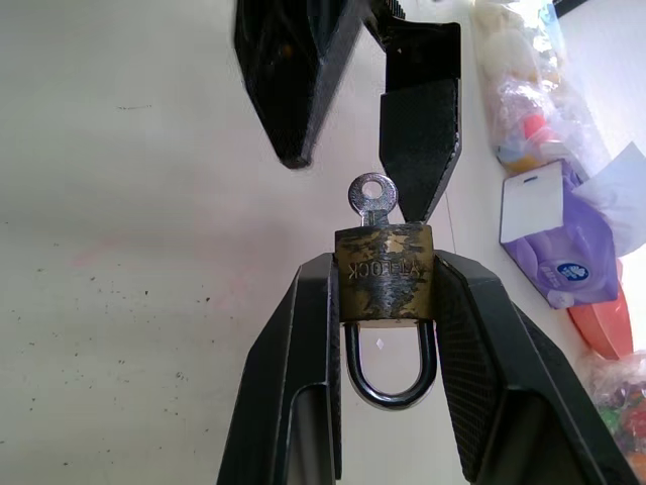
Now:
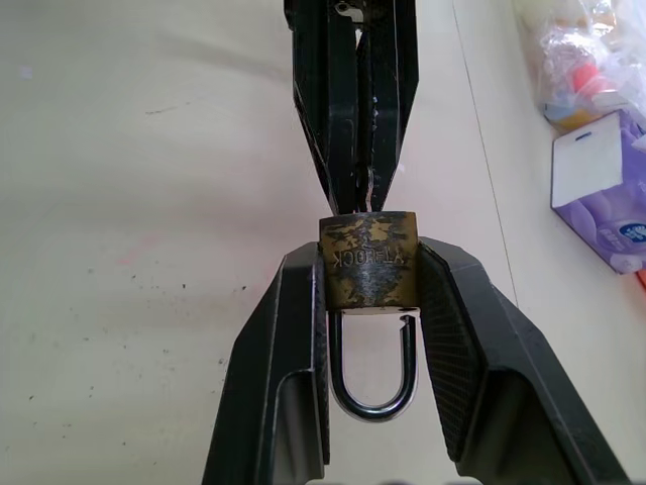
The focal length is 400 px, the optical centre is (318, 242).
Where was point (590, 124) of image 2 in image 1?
[537, 169]
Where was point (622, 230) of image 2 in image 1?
[559, 269]
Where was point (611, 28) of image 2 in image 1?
[556, 86]
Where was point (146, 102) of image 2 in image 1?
[122, 98]
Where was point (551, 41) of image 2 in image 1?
[507, 91]
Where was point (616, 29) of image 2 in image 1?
[560, 88]
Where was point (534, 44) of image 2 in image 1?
[492, 92]
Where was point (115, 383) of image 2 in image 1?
[61, 394]
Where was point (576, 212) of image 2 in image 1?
[522, 249]
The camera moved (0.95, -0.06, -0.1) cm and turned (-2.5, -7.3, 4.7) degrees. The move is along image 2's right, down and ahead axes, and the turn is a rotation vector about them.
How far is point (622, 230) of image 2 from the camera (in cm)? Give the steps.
Same point in image 1: (559, 269)
Lens distortion: small
With the camera's turn undone = (559, 269) rotated by (2.5, 7.3, -4.7) degrees = (635, 229)
Parallax in x = 635 − 622 = 13 px
Pixels from centre = 635 − 318 = 317 px
Depth = (focal length × move right − pixels from centre × move ahead) / parallax = (400 × 0.95 − 317 × (-0.1)) / 13 = (380 − (-31.7)) / 13 = 411.7 / 13 = 31.7 cm
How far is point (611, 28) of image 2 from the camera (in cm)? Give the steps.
Same point in image 1: (556, 86)
Lens distortion: small
With the camera's turn undone = (556, 86) rotated by (2.5, 7.3, -4.7) degrees = (621, 27)
Parallax in x = 621 − 611 = 10 px
Pixels from centre = 621 − 318 = 303 px
Depth = (focal length × move right − pixels from centre × move ahead) / parallax = (400 × 0.95 − 303 × (-0.1)) / 10 = (380 − (-30.3)) / 10 = 410.3 / 10 = 41.0 cm
